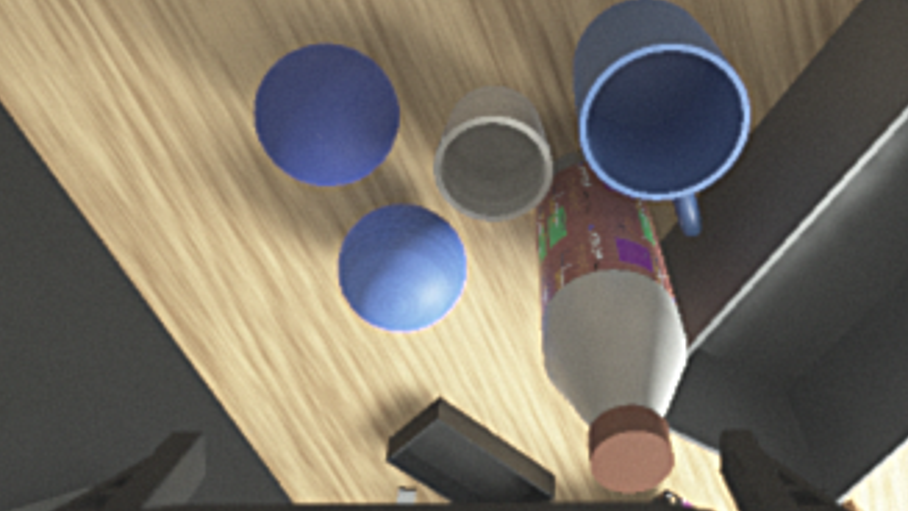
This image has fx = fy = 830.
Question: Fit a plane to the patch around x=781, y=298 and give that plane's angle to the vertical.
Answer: 90°.

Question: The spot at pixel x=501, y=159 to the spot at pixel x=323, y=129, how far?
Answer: 10.8 centimetres.

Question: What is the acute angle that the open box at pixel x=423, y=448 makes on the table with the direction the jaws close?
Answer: 44°.

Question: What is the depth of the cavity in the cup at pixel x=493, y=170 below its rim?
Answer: 4.3 centimetres.

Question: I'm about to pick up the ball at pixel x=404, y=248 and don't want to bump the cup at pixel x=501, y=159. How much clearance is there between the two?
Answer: 1.9 centimetres.

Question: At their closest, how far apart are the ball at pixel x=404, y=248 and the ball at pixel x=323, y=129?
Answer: 2.5 centimetres.

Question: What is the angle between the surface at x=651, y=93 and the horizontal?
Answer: 0°.

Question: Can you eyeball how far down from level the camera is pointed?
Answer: 56°.

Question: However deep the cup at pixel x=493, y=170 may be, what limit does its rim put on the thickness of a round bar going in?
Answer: 5.0 centimetres.

